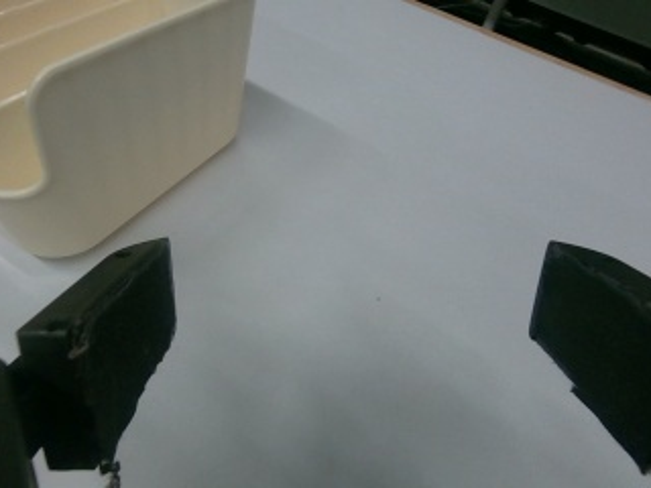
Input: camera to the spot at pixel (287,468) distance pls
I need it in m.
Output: around 0.158 meters
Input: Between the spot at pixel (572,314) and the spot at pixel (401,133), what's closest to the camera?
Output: the spot at pixel (572,314)
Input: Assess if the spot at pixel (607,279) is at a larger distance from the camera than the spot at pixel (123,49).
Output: nope
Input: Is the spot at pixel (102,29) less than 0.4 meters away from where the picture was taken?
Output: yep
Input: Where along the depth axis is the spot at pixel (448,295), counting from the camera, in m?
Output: around 0.214 meters
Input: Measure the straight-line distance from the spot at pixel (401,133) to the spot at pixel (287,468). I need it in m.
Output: around 0.208 meters
